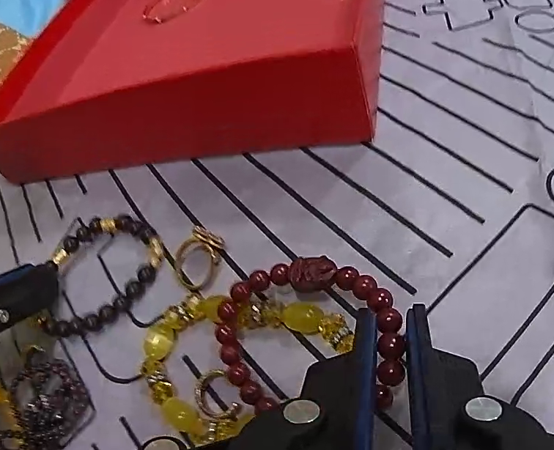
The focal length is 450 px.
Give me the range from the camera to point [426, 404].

The camera is 0.080 meters from point [426, 404].

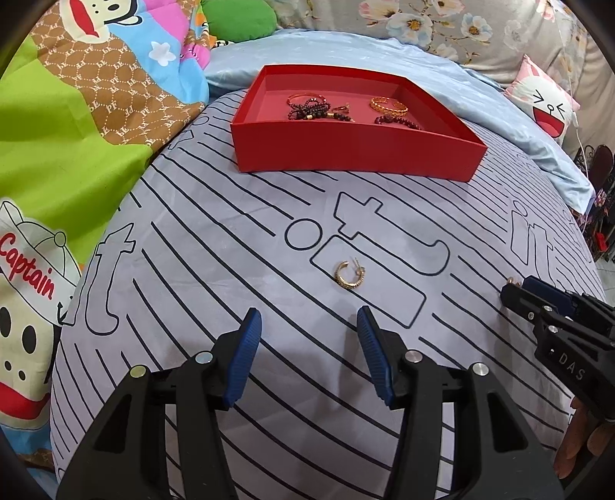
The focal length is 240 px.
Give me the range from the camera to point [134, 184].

The camera is 0.194 meters from point [134, 184].

